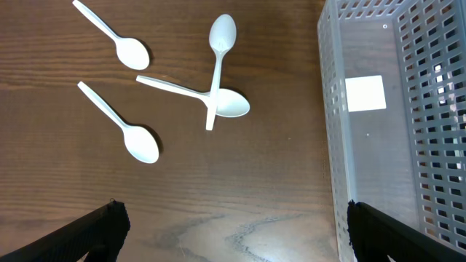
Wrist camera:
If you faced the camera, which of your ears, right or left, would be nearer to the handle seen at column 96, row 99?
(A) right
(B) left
A
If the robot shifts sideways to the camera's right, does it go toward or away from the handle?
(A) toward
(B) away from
B
